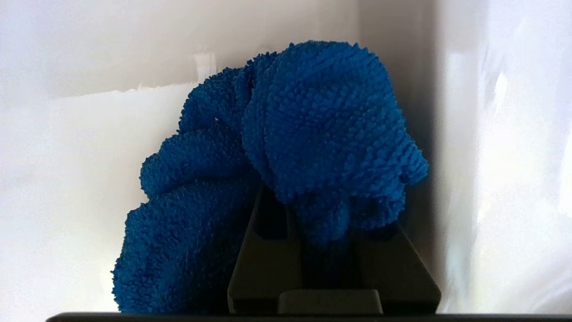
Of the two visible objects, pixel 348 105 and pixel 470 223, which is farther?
pixel 470 223

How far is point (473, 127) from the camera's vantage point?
7.08 inches

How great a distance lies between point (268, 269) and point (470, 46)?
0.559 ft

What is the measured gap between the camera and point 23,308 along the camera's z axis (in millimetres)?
143

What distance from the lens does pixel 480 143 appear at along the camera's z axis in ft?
0.608

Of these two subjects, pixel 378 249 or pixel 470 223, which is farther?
pixel 470 223

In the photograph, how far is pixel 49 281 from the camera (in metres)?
0.141

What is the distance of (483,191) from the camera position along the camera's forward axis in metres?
0.195

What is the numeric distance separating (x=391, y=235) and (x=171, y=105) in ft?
0.354

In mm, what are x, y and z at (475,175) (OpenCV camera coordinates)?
(125, 7, 190)

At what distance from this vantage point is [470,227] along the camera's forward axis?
0.650 feet

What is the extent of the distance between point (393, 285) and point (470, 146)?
15.0 cm

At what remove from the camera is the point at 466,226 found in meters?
0.197

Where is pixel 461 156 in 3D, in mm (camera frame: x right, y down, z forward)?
(112, -6, 183)

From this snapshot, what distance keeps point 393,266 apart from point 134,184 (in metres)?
0.117

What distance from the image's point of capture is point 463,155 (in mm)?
183
